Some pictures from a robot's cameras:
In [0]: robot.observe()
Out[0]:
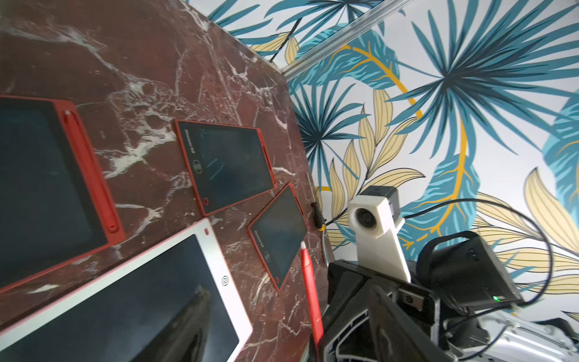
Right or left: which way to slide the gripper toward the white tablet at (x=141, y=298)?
left
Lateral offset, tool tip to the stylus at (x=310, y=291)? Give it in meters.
right by 0.014
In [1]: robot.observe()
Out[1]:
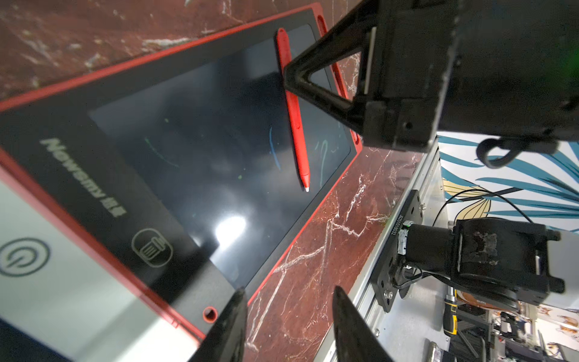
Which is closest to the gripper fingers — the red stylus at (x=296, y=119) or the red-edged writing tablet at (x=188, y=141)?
red-edged writing tablet
